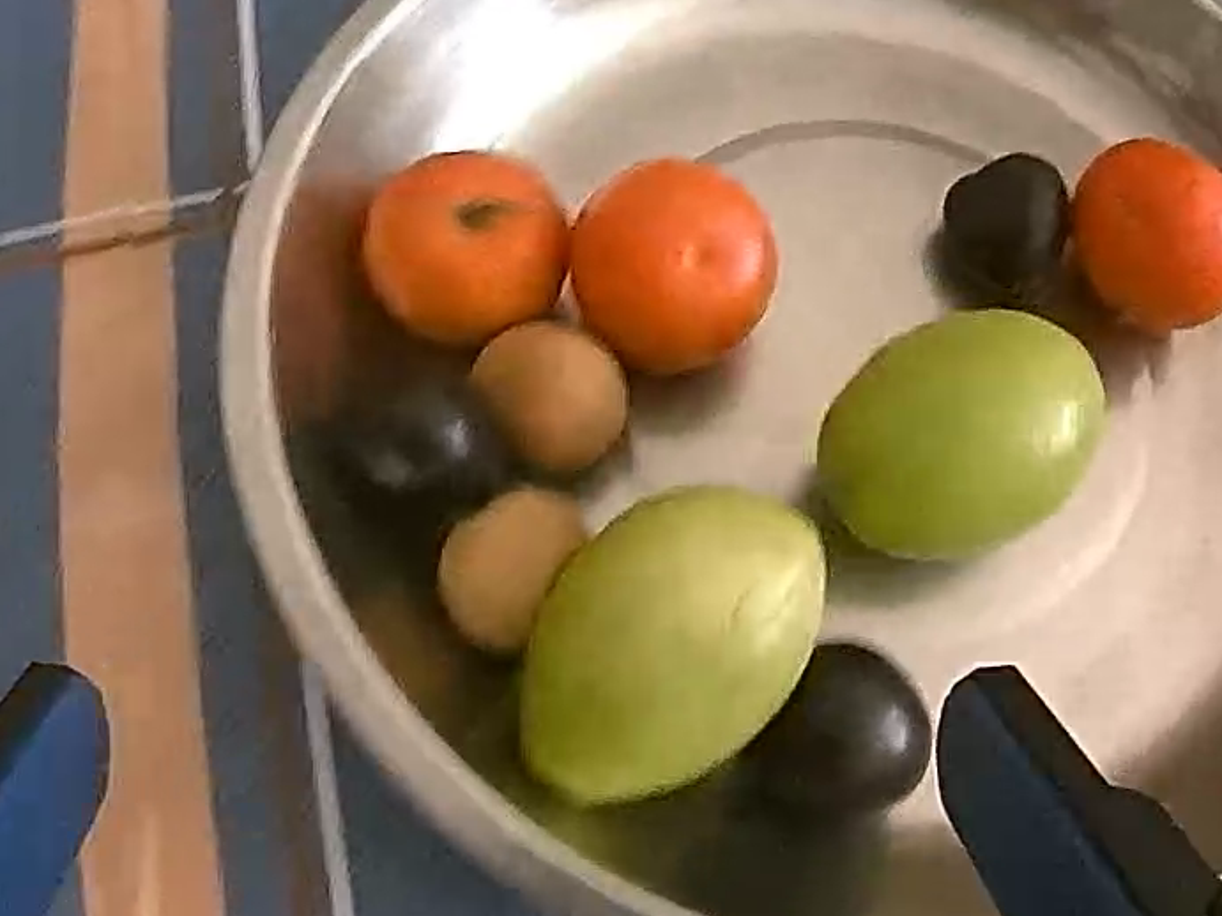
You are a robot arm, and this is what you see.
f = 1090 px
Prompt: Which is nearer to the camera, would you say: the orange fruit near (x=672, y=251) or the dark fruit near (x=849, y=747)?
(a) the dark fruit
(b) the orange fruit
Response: (a) the dark fruit

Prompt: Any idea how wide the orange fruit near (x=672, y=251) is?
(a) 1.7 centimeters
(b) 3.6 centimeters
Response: (b) 3.6 centimeters

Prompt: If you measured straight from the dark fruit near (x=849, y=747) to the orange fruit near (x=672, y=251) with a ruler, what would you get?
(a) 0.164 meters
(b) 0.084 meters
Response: (b) 0.084 meters

